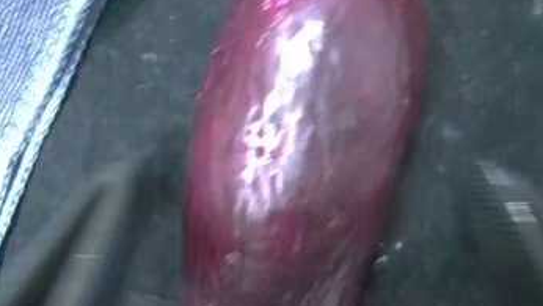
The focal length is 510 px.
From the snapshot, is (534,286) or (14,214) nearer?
(534,286)

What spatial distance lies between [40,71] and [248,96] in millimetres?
55

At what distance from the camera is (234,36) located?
10.8cm

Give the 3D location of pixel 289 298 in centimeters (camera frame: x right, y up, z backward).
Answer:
(0.4, -3.2, -10.8)

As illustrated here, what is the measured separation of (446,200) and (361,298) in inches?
1.39

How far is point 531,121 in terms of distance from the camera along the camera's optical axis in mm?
134

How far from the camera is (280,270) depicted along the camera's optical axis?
0.106 m

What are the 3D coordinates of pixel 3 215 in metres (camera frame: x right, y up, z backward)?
(-0.070, -0.016, -0.131)

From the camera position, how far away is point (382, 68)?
3.90 inches

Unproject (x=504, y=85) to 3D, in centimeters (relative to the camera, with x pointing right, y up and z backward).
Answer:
(5.9, 1.7, -13.3)

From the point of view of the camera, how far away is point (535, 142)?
0.440 feet

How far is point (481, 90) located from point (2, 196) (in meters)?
0.126

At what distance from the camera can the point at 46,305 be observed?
3.46 inches

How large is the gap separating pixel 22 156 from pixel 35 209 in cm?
1.5

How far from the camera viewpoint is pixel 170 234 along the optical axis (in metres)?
0.135

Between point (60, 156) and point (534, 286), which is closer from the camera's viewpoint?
point (534, 286)

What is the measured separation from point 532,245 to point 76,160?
110 millimetres

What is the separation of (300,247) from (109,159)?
58 mm

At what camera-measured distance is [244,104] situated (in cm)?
10.5

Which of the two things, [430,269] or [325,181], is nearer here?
[325,181]

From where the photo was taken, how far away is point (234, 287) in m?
0.109
